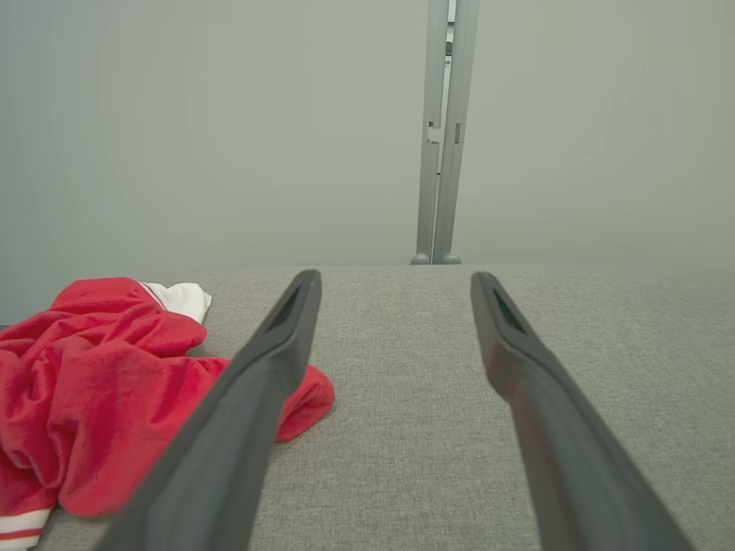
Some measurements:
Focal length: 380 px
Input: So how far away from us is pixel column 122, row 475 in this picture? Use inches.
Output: 7.6 inches
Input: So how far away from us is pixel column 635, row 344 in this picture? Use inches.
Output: 12.4 inches
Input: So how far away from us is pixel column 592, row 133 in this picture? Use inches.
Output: 26.2 inches
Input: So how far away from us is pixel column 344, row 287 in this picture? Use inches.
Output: 16.4 inches
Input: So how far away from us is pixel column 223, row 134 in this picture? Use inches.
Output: 26.4 inches
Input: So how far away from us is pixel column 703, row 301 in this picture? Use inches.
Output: 14.9 inches
